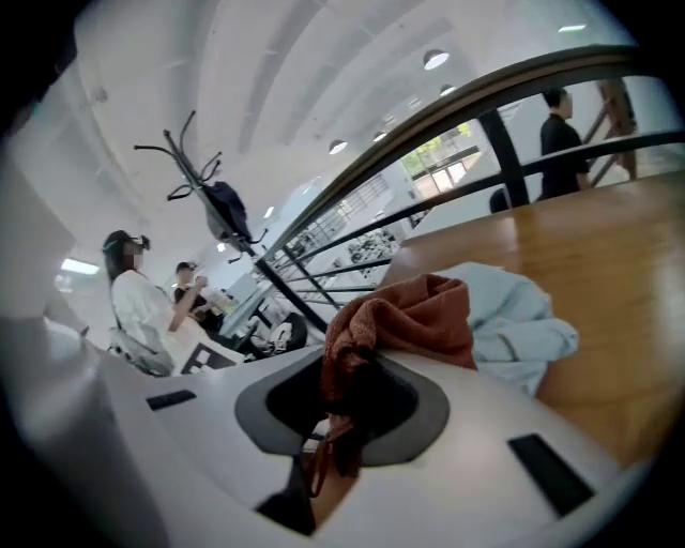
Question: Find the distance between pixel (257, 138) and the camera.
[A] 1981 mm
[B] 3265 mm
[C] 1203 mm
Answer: [B]

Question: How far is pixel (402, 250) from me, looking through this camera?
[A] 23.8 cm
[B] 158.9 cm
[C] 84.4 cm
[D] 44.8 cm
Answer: [D]

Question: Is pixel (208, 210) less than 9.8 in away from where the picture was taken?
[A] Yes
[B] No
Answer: [B]

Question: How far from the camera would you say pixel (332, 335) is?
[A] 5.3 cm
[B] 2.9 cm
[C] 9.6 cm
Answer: [C]

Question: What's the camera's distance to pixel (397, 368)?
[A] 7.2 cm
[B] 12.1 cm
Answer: [A]

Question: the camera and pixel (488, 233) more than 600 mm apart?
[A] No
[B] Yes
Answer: [A]

